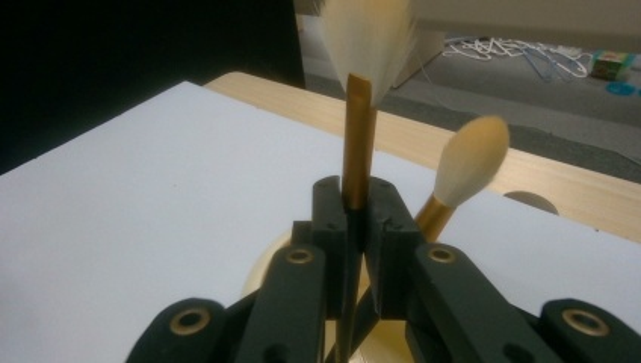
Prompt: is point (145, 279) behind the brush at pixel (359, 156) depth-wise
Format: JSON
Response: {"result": true}

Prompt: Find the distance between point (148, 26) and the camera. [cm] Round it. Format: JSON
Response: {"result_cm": 101}

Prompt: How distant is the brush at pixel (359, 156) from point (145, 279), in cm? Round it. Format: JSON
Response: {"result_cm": 26}

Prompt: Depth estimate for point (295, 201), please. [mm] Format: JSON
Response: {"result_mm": 319}

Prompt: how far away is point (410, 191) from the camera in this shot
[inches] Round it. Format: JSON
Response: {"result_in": 12}

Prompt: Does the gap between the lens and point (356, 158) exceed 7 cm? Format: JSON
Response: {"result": true}

